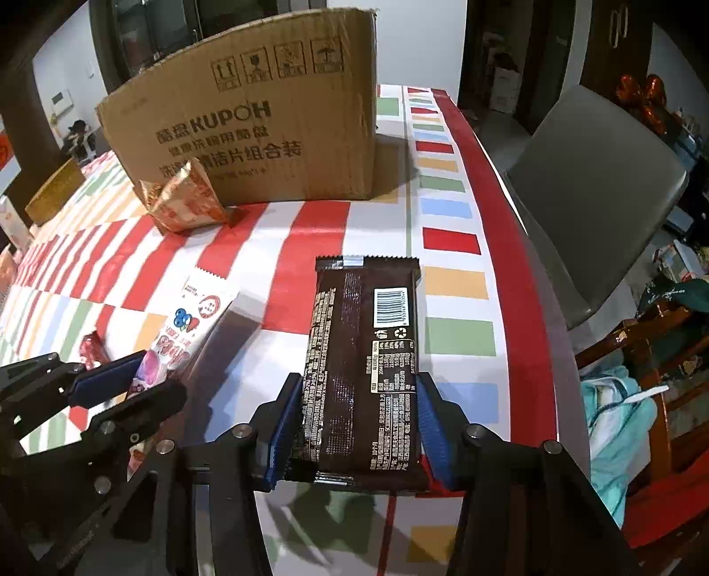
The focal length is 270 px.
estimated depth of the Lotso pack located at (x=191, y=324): 119 mm.
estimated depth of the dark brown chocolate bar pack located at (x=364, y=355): 120 mm.
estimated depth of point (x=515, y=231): 185 mm.
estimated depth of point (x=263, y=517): 97 mm.
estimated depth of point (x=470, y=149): 258 mm.
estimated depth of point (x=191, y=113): 128 mm.
